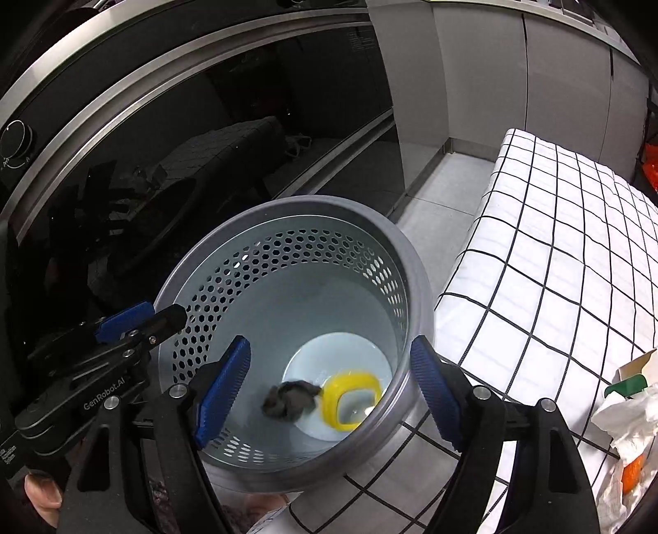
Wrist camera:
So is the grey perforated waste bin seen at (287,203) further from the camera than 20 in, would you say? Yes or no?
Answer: no
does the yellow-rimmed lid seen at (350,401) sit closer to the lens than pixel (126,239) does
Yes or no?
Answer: no
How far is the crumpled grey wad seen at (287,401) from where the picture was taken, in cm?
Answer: 34.1
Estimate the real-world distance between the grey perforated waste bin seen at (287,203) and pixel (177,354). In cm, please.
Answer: 20.4
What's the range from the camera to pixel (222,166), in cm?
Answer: 30.4
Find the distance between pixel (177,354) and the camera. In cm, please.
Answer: 23.0
